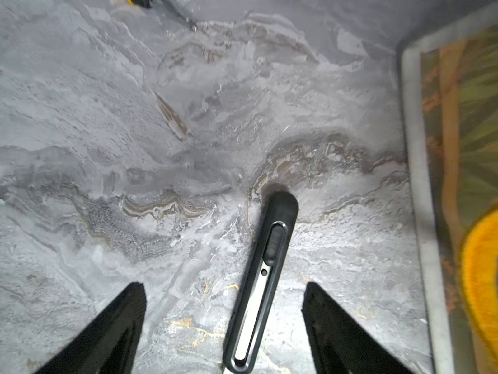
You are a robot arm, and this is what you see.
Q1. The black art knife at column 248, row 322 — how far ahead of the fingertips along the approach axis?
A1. Roughly 0.045 metres.

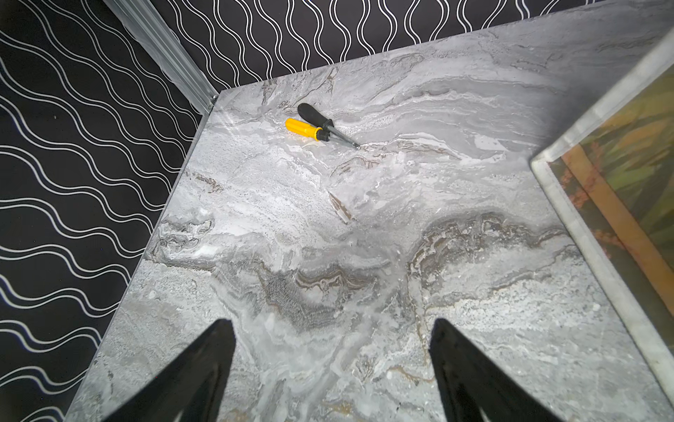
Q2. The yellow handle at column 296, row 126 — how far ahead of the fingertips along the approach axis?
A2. Roughly 0.308 metres.

